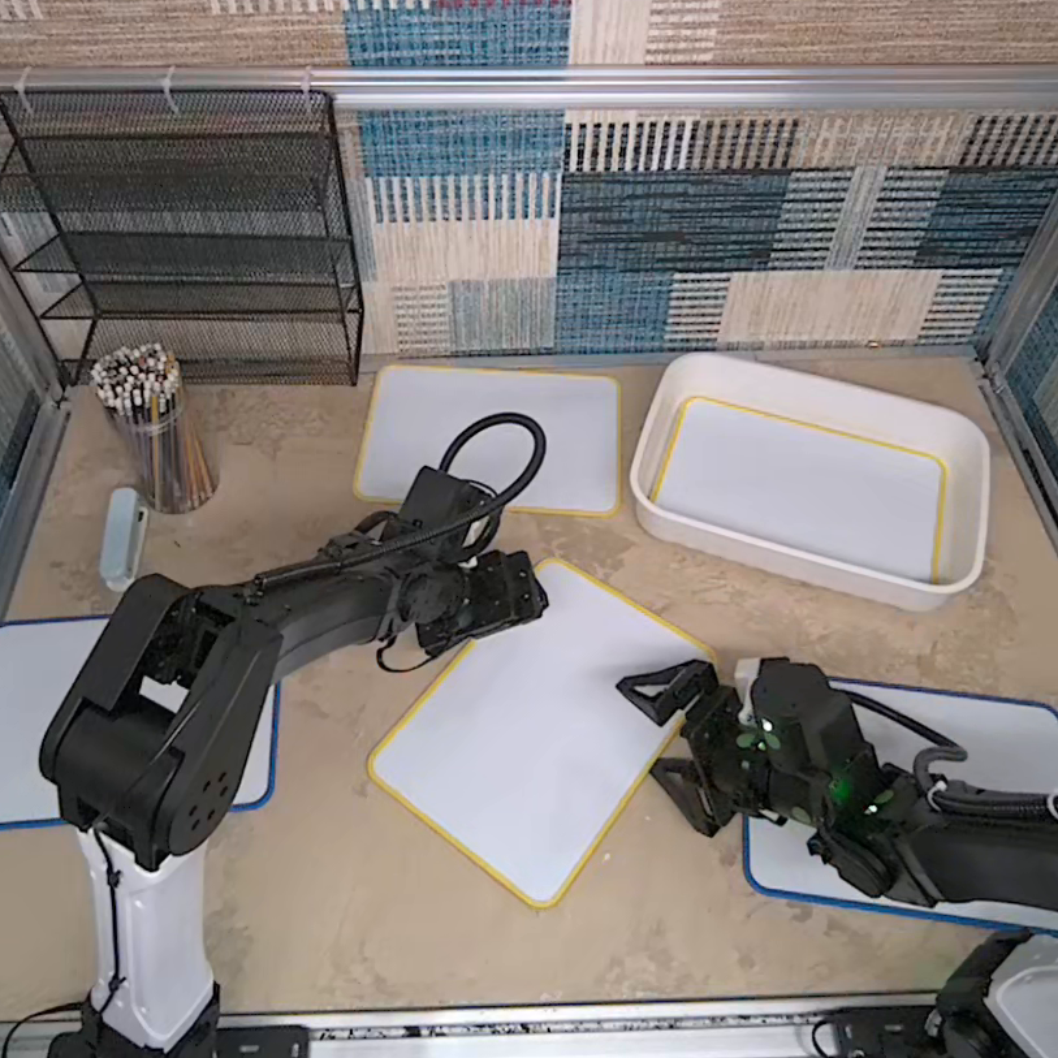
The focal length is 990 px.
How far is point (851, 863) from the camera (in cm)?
66.7
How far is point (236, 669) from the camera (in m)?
0.523
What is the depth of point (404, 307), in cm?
120.7
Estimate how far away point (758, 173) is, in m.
1.085
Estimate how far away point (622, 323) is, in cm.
123.6
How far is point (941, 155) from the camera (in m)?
1.063
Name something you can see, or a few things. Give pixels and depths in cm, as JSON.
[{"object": "black mesh shelf rack", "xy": [207, 225], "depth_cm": 111.5}, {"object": "pencil cup holder", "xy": [138, 385], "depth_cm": 95.9}]
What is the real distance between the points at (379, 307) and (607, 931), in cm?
73.4
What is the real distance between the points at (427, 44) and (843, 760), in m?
0.731
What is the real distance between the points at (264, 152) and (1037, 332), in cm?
92.9
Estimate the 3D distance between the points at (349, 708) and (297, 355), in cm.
50.0
